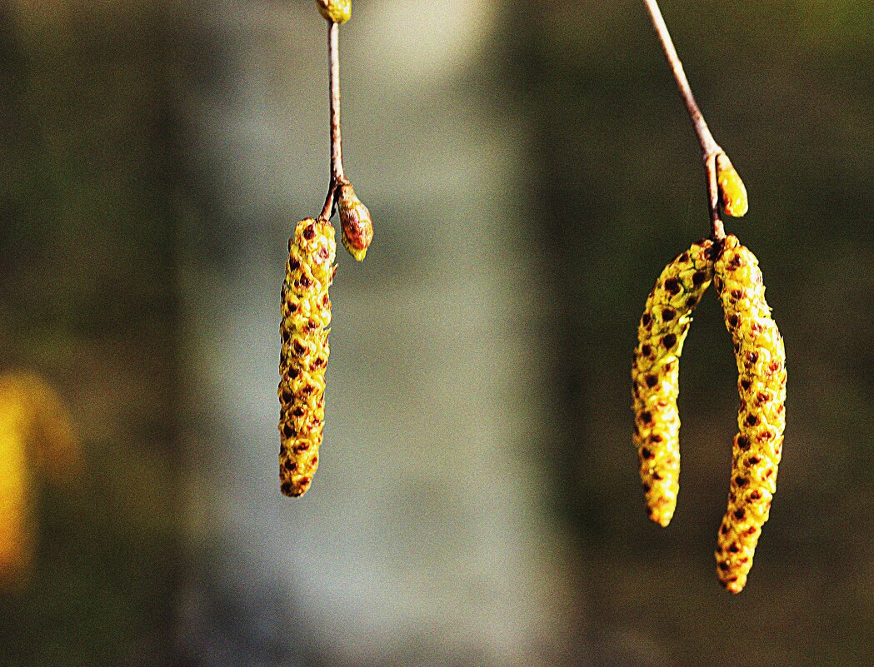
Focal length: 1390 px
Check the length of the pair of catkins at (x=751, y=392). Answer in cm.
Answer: 3.2 centimetres.
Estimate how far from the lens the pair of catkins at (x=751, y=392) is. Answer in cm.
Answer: 12.5 centimetres.
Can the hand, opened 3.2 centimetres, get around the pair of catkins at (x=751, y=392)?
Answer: Yes.
